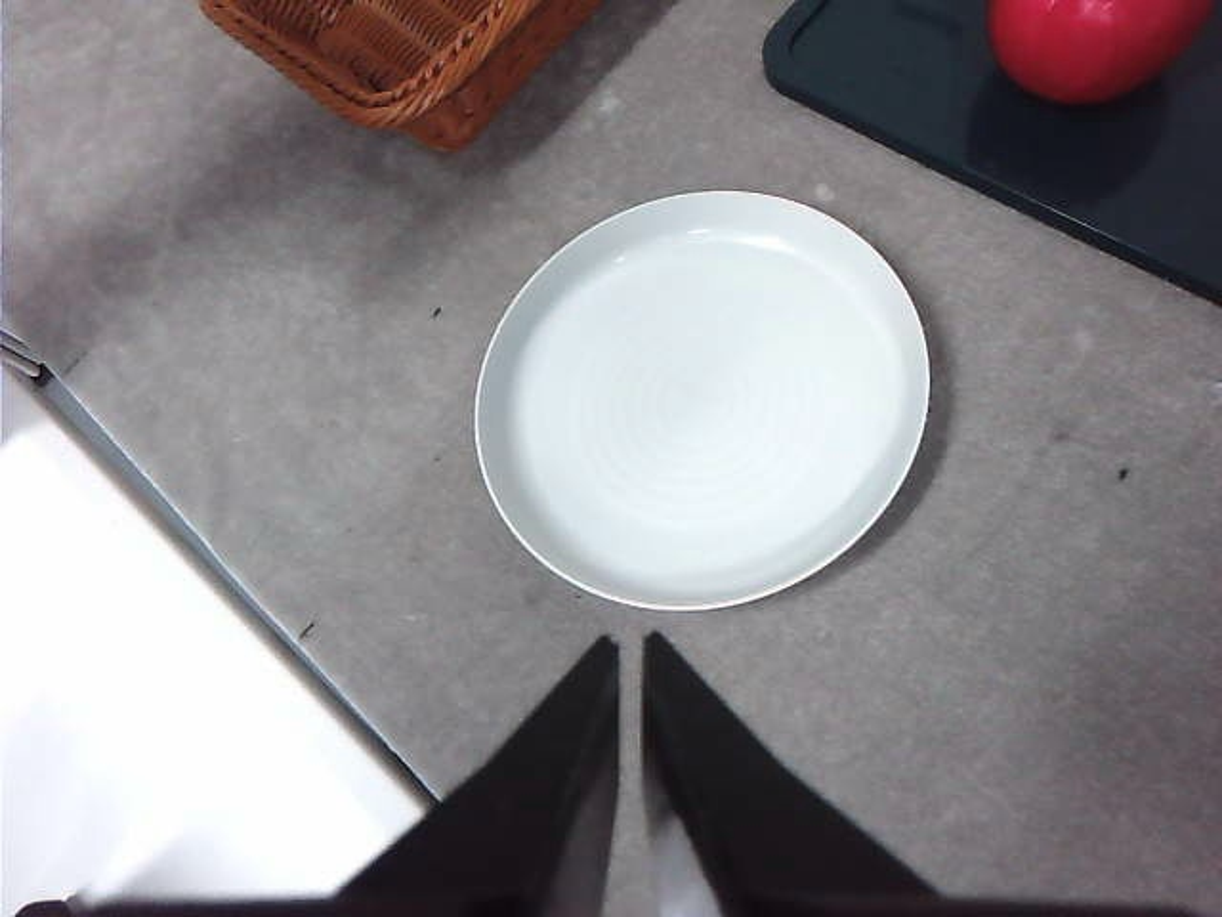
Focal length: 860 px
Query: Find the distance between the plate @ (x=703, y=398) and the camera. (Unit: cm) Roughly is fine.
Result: From where the picture was taken, the plate @ (x=703, y=398) is about 36 cm away.
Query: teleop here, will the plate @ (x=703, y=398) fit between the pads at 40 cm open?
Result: yes
